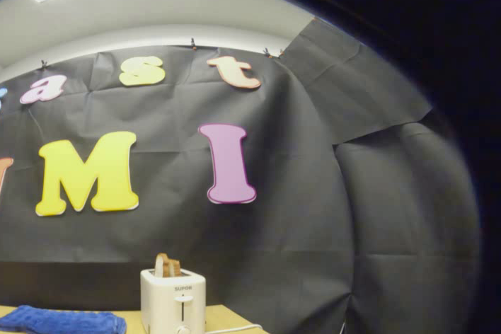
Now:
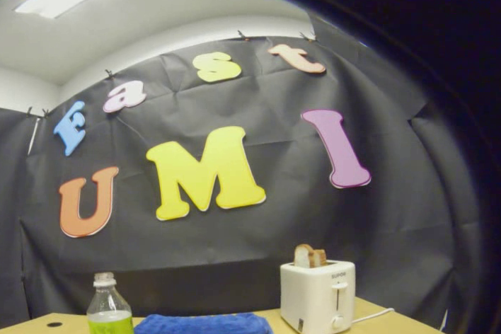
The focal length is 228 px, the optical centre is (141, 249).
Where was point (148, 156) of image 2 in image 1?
[40, 151]
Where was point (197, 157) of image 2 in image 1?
[84, 158]
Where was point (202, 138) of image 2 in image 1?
[93, 140]
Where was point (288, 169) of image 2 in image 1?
[167, 179]
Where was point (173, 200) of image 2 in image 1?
[53, 197]
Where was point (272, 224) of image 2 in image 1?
[139, 231]
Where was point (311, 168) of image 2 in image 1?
[192, 180]
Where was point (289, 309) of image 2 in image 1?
[145, 314]
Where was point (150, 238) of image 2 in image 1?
[27, 231]
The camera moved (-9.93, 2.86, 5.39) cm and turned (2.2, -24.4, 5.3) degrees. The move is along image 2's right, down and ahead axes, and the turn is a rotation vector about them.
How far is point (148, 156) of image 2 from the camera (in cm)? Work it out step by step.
Match in image 1: (40, 151)
Lens distortion: too large to triangulate
Depth by eye: about 76.5 cm
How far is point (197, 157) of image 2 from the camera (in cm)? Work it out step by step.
Match in image 1: (84, 158)
Lens distortion: too large to triangulate
Depth by eye: about 67.2 cm
